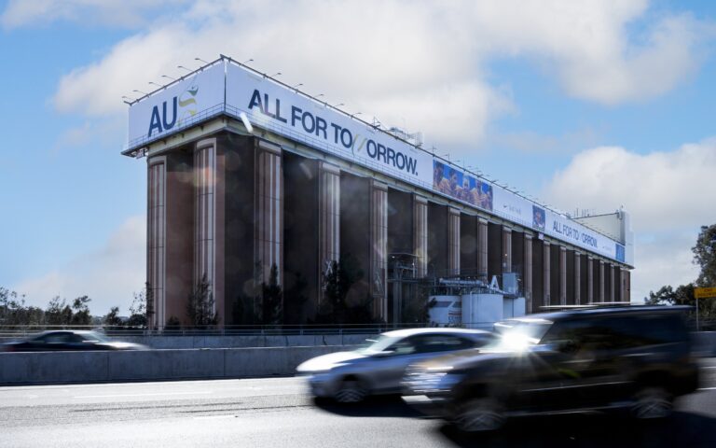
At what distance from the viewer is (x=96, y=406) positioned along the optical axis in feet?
40.1

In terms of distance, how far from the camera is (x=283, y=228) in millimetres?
51344

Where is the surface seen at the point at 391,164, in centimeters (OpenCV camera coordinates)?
(305, -545, 6088)

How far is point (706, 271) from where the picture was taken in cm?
7338

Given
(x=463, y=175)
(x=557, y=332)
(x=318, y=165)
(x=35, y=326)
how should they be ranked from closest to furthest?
(x=557, y=332)
(x=35, y=326)
(x=318, y=165)
(x=463, y=175)

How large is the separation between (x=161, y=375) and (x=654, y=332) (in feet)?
46.2

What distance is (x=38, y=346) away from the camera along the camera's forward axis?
21.2 metres

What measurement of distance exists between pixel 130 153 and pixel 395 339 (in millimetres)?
46424

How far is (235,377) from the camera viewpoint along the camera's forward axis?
19.9 metres

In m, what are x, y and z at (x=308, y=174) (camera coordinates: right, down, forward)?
(-3.97, -3.97, 52.59)

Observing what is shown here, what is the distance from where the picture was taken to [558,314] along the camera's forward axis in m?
9.62

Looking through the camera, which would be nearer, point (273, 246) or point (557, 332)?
point (557, 332)

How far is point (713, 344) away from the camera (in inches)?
1210

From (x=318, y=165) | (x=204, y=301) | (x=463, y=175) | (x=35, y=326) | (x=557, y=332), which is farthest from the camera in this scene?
(x=463, y=175)

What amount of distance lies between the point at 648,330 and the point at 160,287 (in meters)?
44.5

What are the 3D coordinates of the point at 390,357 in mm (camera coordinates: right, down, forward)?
(607, 2523, 12469)

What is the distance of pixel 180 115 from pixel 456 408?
43918 mm

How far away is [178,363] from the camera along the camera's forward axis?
19594 millimetres

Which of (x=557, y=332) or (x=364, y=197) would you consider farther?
(x=364, y=197)

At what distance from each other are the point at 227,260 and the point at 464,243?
3556cm

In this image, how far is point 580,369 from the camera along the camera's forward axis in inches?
361

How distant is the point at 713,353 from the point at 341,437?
80.6 feet

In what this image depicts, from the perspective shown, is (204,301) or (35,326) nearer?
(35,326)
